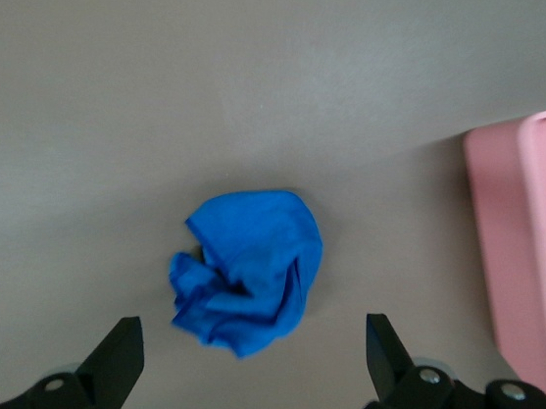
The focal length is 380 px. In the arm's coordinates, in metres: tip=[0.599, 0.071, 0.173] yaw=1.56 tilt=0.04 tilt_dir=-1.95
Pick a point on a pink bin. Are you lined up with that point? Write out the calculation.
Pink bin: pixel (528, 163)
Spot straight below the gripper: (271, 238)
Offset right in the picture ~ 0.167 m
Offset up in the picture ~ 0.063 m
Picture right, in the arm's axes = (cos(yaw), sin(yaw)) = (cos(1.56), sin(1.56)) = (0.011, 1.000)
Picture up, in the arm's axes = (-sin(yaw), cos(yaw)) = (-1.000, 0.011)
Move = offset right * picture right + offset up * picture up = 0.167 * (0.011, 1.000) + 0.063 * (-1.000, 0.011) = (-0.061, 0.168) m
New position = tip + move = (0.599, 0.071) + (-0.061, 0.168) = (0.538, 0.239) m
Length of the move = sqrt((-0.061)**2 + 0.168**2) = 0.179 m
Lined up (within 0.02 m)? 0.179 >= 0.02, so no
